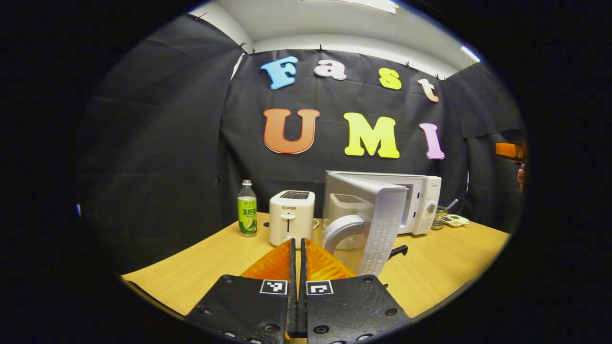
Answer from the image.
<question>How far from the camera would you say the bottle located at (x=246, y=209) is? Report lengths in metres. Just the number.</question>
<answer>0.413</answer>
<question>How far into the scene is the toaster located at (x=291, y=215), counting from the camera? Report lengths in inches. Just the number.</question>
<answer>14.5</answer>
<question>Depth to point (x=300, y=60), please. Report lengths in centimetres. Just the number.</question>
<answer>82.5</answer>
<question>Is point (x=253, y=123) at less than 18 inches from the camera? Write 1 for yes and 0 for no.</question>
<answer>0</answer>
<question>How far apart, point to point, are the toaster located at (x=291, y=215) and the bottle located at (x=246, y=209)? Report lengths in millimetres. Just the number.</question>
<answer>142</answer>
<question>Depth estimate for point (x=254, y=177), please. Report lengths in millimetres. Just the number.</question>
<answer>788</answer>
